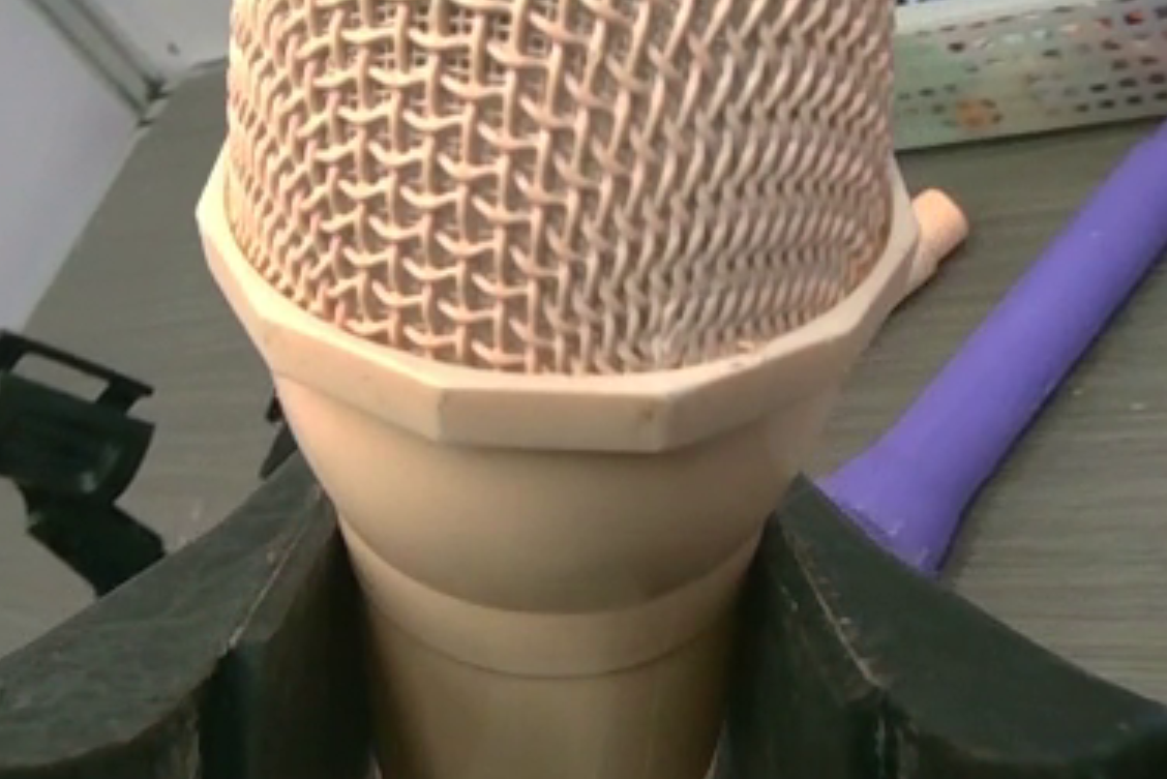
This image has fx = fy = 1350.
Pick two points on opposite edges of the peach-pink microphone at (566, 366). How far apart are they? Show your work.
Real size ≈ 3.8 cm
Endpoints: (271, 366), (848, 366)
Size in the image = 848 − 271 = 577 px
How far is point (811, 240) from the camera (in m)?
0.09
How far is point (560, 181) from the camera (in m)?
0.08
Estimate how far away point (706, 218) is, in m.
0.08
